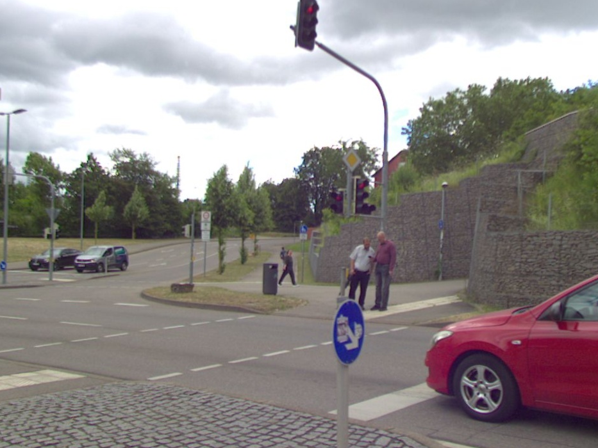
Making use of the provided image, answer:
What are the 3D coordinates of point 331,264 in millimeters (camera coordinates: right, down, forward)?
(1551, 1884, 30296)

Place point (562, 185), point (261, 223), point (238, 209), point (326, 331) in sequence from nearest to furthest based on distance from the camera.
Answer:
point (326, 331), point (562, 185), point (238, 209), point (261, 223)

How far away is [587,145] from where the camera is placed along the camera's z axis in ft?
59.2

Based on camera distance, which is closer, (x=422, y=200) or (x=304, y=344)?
(x=304, y=344)

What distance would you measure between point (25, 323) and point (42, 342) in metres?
3.26

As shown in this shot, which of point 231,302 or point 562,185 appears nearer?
point 231,302

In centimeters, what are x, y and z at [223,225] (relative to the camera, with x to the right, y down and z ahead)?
(-455, 10, 3854)

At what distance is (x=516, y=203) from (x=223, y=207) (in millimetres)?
22545

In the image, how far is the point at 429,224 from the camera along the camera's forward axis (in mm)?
27328

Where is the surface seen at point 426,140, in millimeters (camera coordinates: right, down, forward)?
(14170, -8984, 71249)

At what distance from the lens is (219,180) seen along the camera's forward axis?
1507 inches

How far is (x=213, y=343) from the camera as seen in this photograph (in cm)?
1019

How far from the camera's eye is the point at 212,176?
1520 inches

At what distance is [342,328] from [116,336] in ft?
13.5

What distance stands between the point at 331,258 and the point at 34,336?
1992cm

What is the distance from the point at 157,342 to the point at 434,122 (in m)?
65.7

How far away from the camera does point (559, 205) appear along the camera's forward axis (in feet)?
56.0

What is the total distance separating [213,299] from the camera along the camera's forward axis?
17.3m

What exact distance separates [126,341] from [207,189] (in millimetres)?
27510

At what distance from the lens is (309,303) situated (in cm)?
1651

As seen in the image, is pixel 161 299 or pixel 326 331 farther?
pixel 161 299

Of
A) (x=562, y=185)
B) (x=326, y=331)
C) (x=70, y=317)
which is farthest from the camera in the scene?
(x=562, y=185)

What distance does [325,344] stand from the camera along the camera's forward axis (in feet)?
33.2
